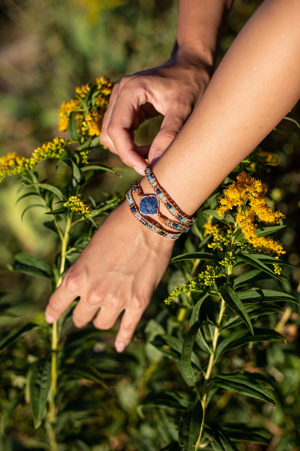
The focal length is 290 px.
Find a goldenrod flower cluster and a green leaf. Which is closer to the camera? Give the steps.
Goldenrod flower cluster: at (251, 210), depth ≈ 26.7 cm
Green leaf: at (39, 389), depth ≈ 34.3 cm
Comparison: 26.7 < 34.3
Answer: goldenrod flower cluster
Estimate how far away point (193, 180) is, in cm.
27.4
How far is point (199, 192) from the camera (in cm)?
28.1
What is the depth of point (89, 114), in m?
0.327
